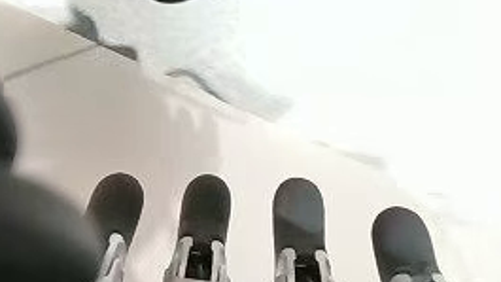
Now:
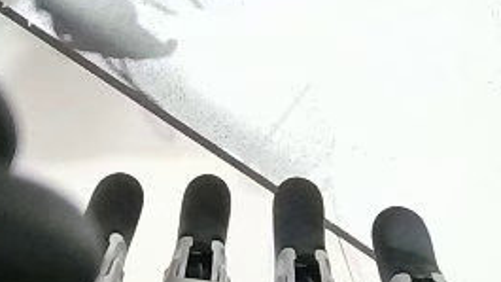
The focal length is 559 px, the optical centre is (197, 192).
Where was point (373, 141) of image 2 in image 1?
out of view
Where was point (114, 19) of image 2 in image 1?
[206, 41]
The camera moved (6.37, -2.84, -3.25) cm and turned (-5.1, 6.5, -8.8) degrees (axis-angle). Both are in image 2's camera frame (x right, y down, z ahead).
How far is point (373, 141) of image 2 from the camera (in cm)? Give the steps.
In image 1: out of view, so can't triangulate
Depth ~ 67.1 cm
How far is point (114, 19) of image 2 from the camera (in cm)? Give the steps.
In image 1: (206, 41)
Lens distortion: small
Corrected for the turn = (206, 41) rotated by (5.1, -6.5, 8.8) degrees = (170, -16)
Parallax in x = 170 - 114 = 56 px
Pixels from centre = 170 - 197 = -27 px
Depth = (focal length * move right - pixels from centre * move ahead) / parallax = (559 * 6.37 - (-27) * (-3.25)) / 56 = (3560.83 - 87.75) / 56 = 3473.08 / 56 = 62.0 cm
